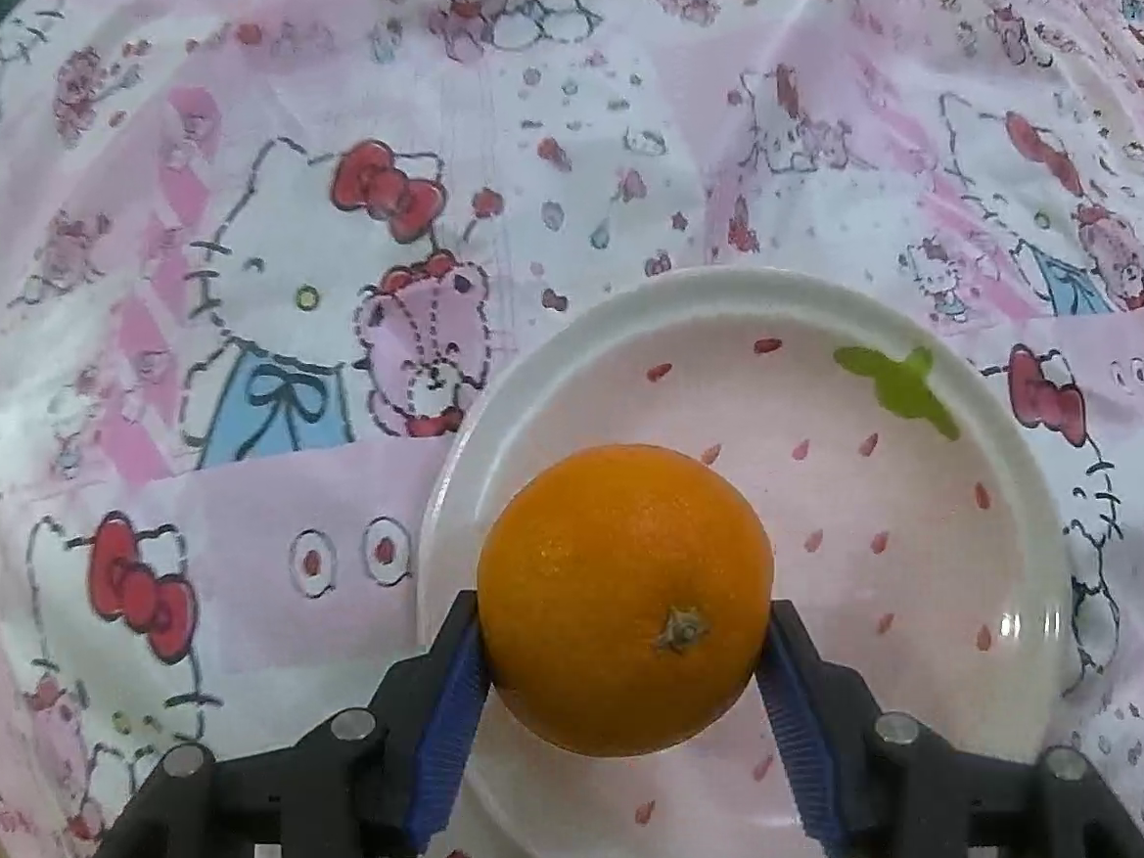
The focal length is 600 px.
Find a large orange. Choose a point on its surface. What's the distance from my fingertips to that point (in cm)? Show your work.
Where the fingertips would meet: pixel (621, 616), depth ≈ 13.1 cm
Large orange: pixel (627, 570), depth ≈ 9.4 cm
Ahead = object depth - fingertip depth = 9.4 - 13.1 = -3.7 cm
Right of the fingertips ≈ 0.1 cm
Down from the fingertips ≈ -1.7 cm
Straight-line distance = √(ahead² + right² + down²) = √((-3.7)² + 0.1² + (-1.7)²) = 4.1 cm
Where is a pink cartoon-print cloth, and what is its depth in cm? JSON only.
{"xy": [366, 107], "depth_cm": 20.0}
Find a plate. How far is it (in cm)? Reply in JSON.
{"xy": [915, 534], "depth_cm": 18.5}
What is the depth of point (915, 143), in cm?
23.6
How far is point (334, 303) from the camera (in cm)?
17.5
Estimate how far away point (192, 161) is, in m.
0.175
